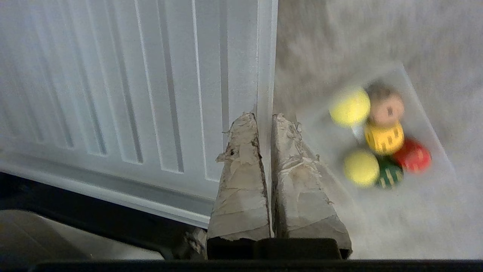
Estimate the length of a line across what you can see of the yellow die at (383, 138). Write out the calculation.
Physical size: about 6.3 cm
Edge pixels: (366, 139), (403, 137)
Apparent size = sqrt((403 - 366)^2 + (139 - 137)^2) = 37 px
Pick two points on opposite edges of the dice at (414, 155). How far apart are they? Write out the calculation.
Physical size: about 5.5 cm
Edge pixels: (404, 168), (423, 146)
Apparent size = sqrt((423 - 404)^2 + (168 - 146)^2) = 29 px
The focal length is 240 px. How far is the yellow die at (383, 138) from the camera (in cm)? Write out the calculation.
Depth = focal length * physical size / apparent size = 240 * 6.3 / 37 = 40.9 cm
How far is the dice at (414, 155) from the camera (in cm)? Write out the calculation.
Depth = focal length * physical size / apparent size = 240 * 5.5 / 29 = 45.5 cm
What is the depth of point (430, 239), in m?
0.562
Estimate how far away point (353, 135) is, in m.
0.458
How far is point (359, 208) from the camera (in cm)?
53.1
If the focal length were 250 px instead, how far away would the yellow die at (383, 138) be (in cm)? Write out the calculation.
Depth = focal length * physical size / apparent size = 250 * 6.3 / 37 = 42.6 cm
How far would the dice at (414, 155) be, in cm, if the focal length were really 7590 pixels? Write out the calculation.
Depth = focal length * physical size / apparent size = 7590 * 5.5 / 29 = 1439.5 cm
